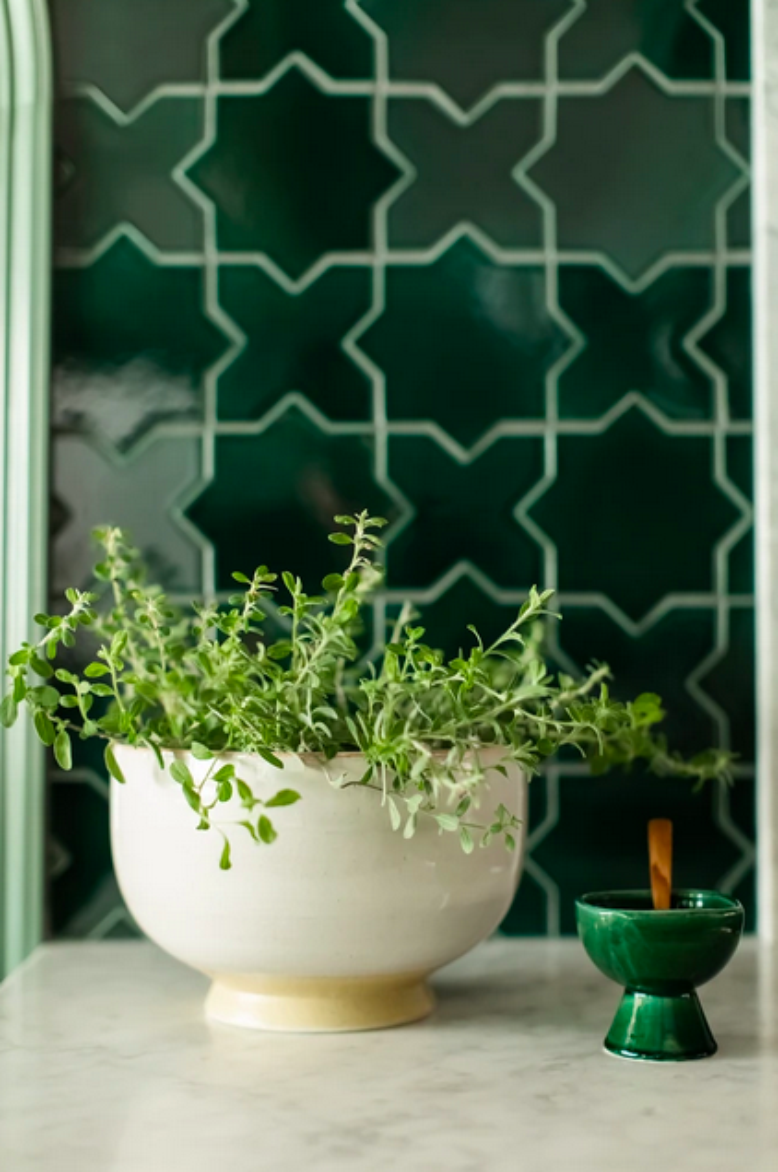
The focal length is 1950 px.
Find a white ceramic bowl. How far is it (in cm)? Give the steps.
Location: (310, 890)
Opposite edges: (115, 865), (502, 916)
Size in the image = √((502 − 115)² + (916 − 865)²) = 390 px
Real size ≈ 22.0 cm
Distance from the camera = focal length × real size ÷ size in the image = 1950 × 22.0 ÷ 390 = 110.0 cm
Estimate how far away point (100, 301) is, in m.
1.373
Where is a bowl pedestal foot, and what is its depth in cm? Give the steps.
Location: (319, 1003)
Opposite edges: (205, 1003), (434, 1001)
Size in the image = √((434 − 205)² + (1003 − 1001)²) = 229 px
Real size ≈ 13.2 cm
Distance from the camera = focal length × real size ÷ size in the image = 1950 × 13.2 ÷ 229 = 112.4 cm
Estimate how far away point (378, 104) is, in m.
1.383
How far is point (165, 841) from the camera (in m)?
1.108
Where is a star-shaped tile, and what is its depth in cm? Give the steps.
Location: (635, 174)
Opposite edges: (546, 153), (721, 194)
Size in the image = √((721 − 546)² + (194 − 153)²) = 180 px
Real size ≈ 12.8 cm
Distance from the camera = focal length × real size ÷ size in the image = 1950 × 12.8 ÷ 180 = 138.7 cm
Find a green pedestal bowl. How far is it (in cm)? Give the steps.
Location: (660, 966)
Opposite edges: (649, 892), (664, 1060)
Size in the image = √((664 − 649)² + (1060 − 892)²) = 169 px
Real size ≈ 9.2 cm
Distance from the camera = focal length × real size ÷ size in the image = 1950 × 9.2 ÷ 169 = 106.2 cm
